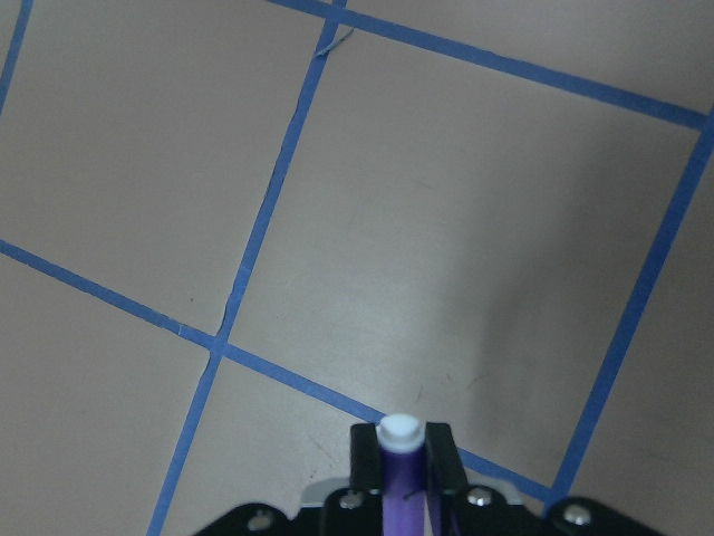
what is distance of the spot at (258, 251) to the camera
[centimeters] 35.5 cm.
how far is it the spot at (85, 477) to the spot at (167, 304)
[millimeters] 149 mm.
